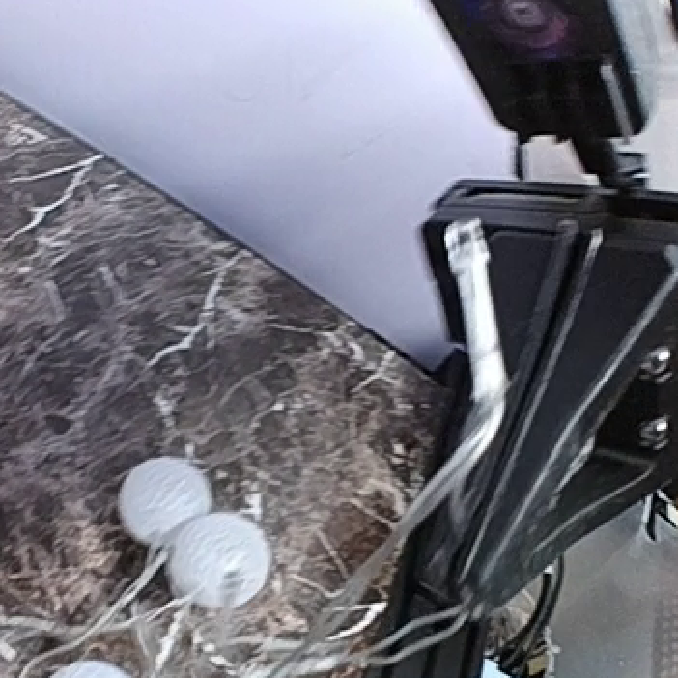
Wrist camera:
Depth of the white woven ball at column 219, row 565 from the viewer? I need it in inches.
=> 13.9 in
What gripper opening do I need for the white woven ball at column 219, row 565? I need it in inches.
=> 2.3 in
